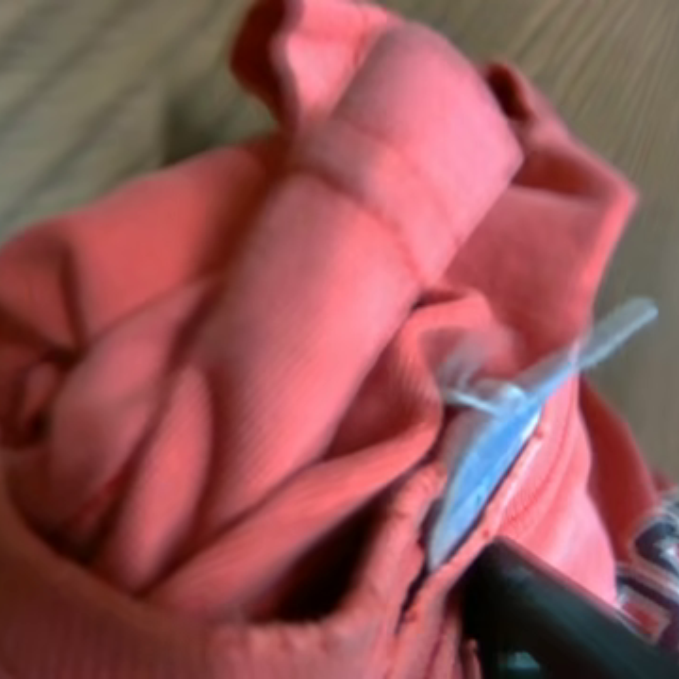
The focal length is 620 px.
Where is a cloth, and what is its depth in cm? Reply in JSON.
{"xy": [159, 496], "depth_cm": 7.3}
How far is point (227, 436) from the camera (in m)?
0.075
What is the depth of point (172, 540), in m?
0.072
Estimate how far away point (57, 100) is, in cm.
11.2
